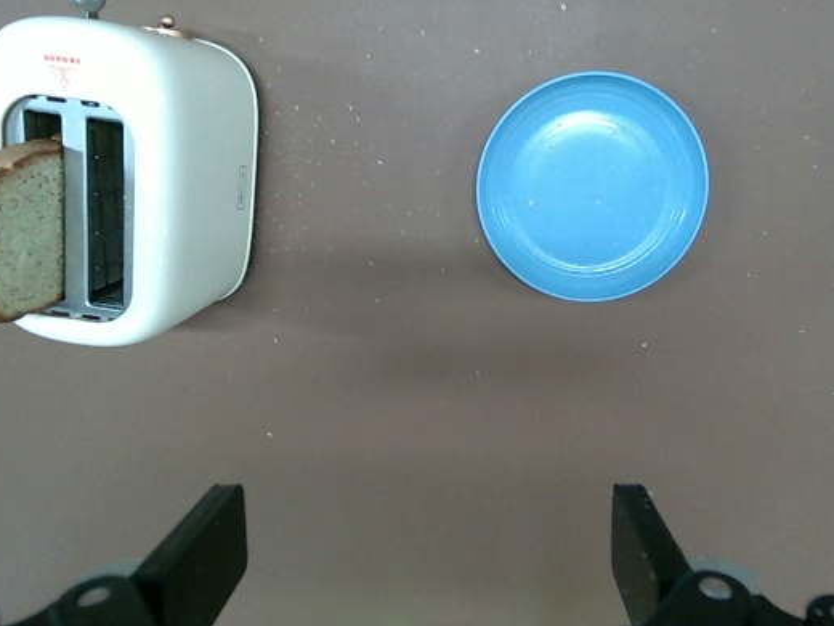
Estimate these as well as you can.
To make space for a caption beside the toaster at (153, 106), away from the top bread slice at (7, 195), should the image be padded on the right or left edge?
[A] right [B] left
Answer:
A
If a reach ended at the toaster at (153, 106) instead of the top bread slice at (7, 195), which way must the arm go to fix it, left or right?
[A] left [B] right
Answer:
A
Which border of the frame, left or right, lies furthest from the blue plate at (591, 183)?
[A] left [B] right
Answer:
A
